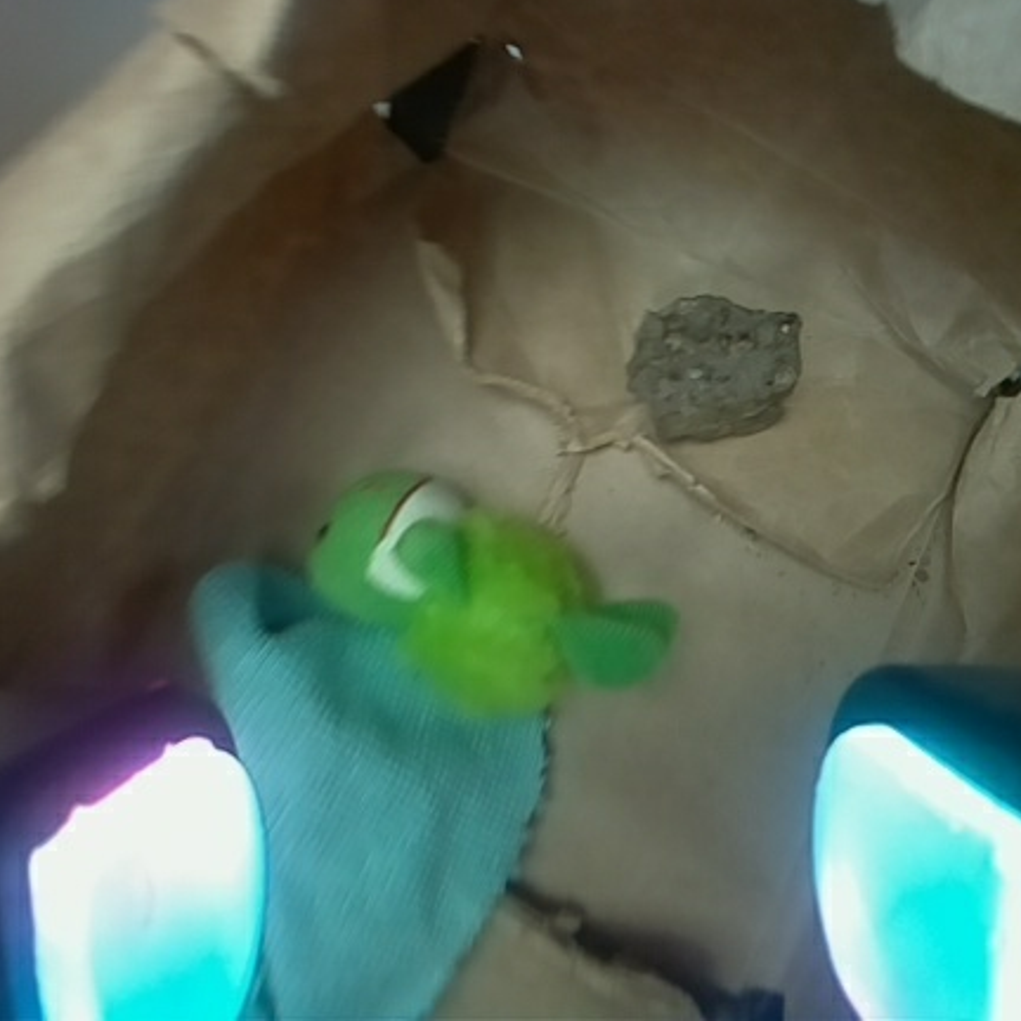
If arms enter from the left and right edges of the photo and the nearer arm always does the grasp, should the right arm take the rock?
[a] no
[b] yes
[b] yes
Which word wrongly describes where the green plush toy is relative to the rock, left or right?
[a] left
[b] right
[b] right
